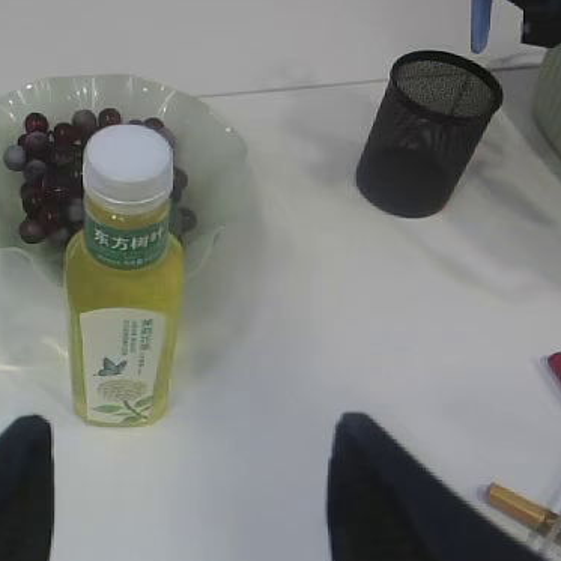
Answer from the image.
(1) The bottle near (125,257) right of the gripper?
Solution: no
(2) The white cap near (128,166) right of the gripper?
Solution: no
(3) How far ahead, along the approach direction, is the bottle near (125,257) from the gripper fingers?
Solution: approximately 23 cm
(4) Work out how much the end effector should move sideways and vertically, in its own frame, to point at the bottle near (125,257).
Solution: left 3 cm, down 5 cm
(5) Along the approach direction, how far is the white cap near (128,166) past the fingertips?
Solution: approximately 21 cm
